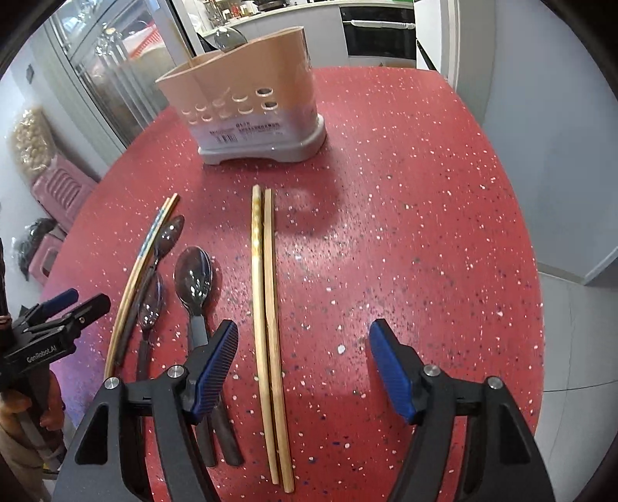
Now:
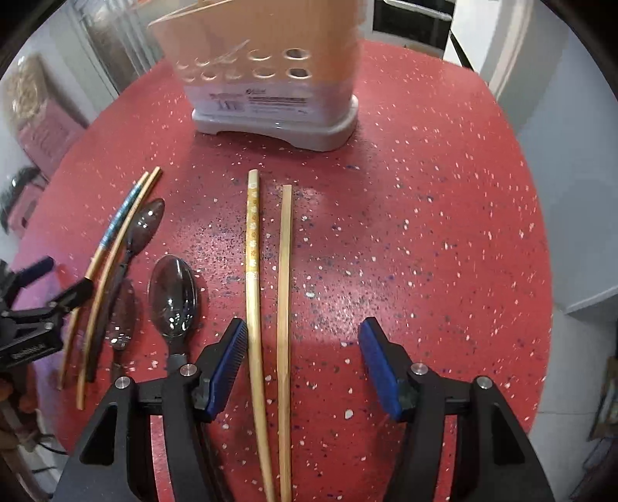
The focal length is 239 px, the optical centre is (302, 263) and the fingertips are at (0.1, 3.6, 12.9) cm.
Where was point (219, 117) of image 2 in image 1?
[219, 149]
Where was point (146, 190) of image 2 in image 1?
[168, 210]
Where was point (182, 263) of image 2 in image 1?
[201, 249]
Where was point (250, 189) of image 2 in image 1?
[254, 197]
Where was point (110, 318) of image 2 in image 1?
[140, 308]
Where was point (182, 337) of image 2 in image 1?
[201, 304]
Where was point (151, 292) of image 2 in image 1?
[177, 276]
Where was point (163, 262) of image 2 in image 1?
[186, 252]
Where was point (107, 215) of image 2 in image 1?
[136, 235]
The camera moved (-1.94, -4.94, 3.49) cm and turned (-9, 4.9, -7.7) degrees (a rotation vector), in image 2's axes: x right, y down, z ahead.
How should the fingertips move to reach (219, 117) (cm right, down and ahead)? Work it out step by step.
In image 1: (219, 149)
Lens distortion: too large to triangulate
Depth by eye ≈ 16.5 cm
Right of the camera ≈ -7.0 cm
Down from the camera ≈ -12.3 cm
Offset = (right, down, depth) − fingertips = (-7.0, -12.3, 16.5) − (0.1, 3.6, 12.9) = (-7.1, -15.9, 3.6) cm
Is that point where the fingertips would close? no
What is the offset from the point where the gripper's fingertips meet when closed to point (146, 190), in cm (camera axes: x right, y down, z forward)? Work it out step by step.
In image 1: (168, 210)
Lens distortion: large, but it has little effect on this depth
Without the rotation = (168, 210) rotated by (9, -4.9, 7.7) degrees = (143, 143)
Disparity in y = 143 − 190 = -47 px
Pixels from centre = 143 − 263 = -120 px
Depth = (focal length × move down − pixels from centre × move ahead) ÷ disparity = (239 × (-4.94) − (-120) × 3.49) ÷ (-47) = (-1180.66 − (-418.8)) ÷ (-47) = -761.86 ÷ (-47) = 16.2 cm
Right of the camera ≈ -13.1 cm
Down from the camera ≈ -6.1 cm
Offset = (right, down, depth) − fingertips = (-13.1, -6.1, 16.2) − (0.1, 3.6, 12.9) = (-13.2, -9.7, 3.3) cm
Is that point where the fingertips would close? no
